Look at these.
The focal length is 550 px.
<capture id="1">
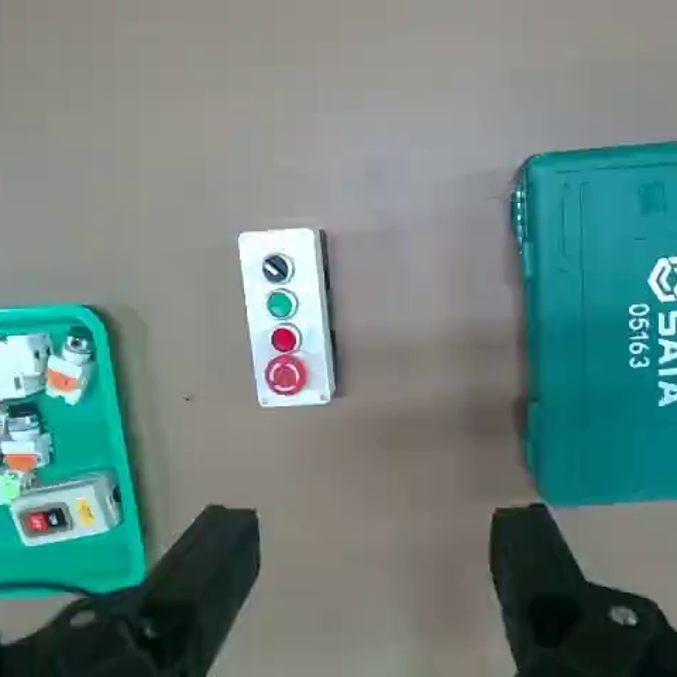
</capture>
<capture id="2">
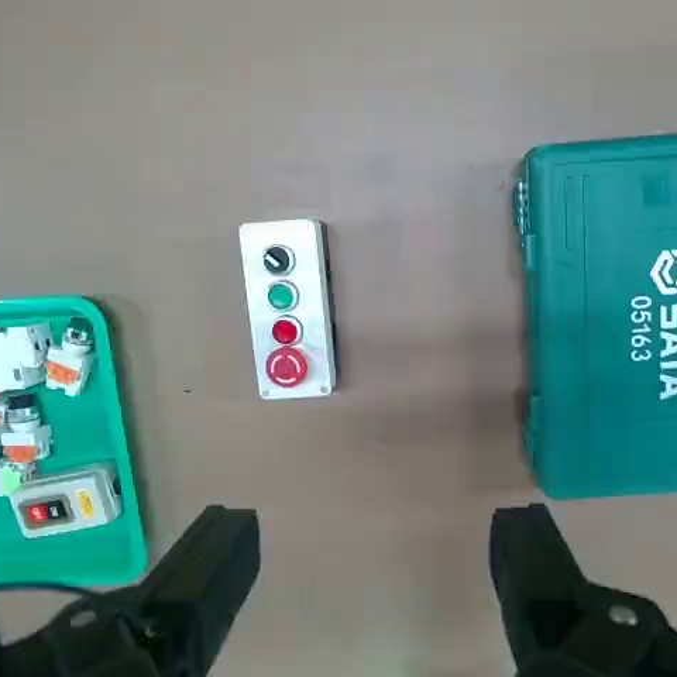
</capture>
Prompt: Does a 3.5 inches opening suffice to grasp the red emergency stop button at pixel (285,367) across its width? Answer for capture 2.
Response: yep

